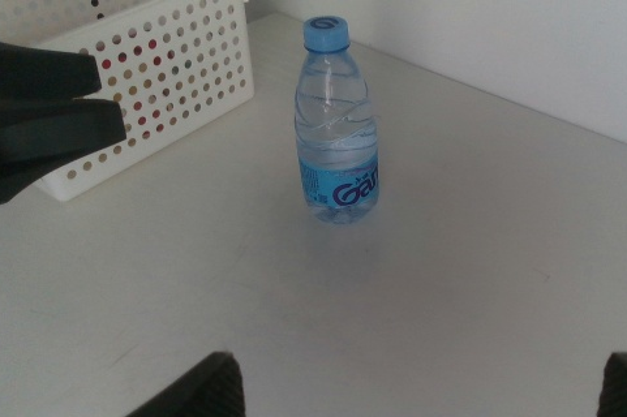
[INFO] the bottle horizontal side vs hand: left
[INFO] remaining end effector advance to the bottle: 34.1 centimetres
